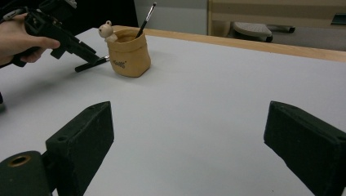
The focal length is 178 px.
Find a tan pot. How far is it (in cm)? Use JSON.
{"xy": [127, 50], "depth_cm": 32.8}
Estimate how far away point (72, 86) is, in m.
0.368
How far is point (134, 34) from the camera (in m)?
0.371
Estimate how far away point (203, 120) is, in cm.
25.9
